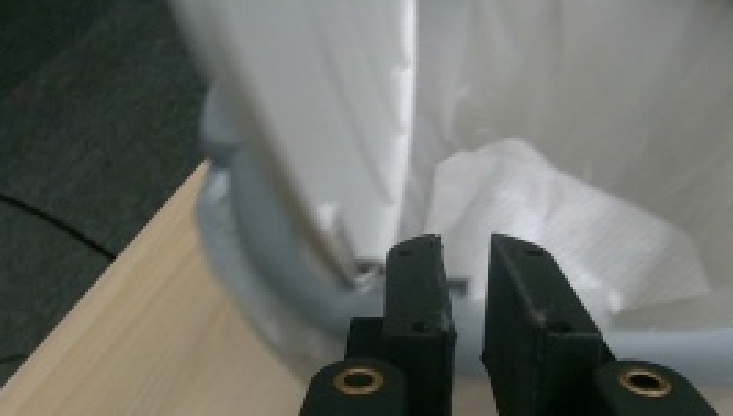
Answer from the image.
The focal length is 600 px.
1. depth of the white liner at (544, 210)
I need it in centimetres. Leave out the unit.
25.2
2. depth of pixel (39, 249)
I need it in centimetres. Leave out the unit.
133.0
3. depth of pixel (420, 378)
I need it in centimetres. Leave out the unit.
7.7
4. depth of pixel (219, 39)
I need it in centimetres. Leave out the unit.
8.4
5. depth of pixel (527, 158)
I need it in centimetres. Leave out the unit.
27.3
6. depth of pixel (210, 376)
I need it in centimetres. Leave out the unit.
40.6
